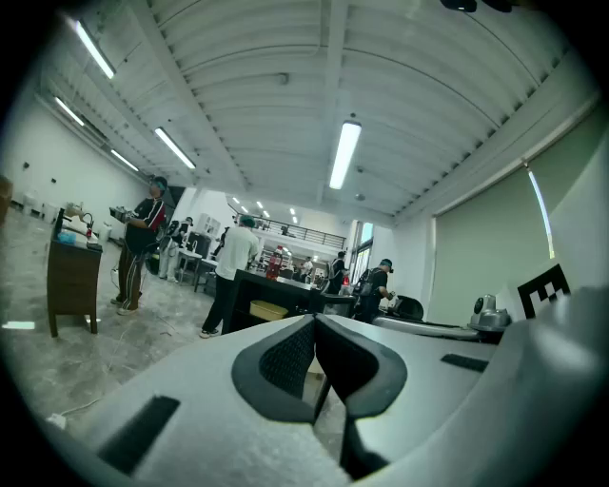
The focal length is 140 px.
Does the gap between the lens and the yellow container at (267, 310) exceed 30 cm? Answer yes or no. yes
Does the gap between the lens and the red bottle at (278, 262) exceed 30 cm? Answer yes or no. yes
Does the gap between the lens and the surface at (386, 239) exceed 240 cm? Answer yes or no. yes
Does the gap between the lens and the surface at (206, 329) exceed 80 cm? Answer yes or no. yes
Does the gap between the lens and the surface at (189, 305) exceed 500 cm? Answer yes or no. no
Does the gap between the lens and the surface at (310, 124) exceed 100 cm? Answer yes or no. yes
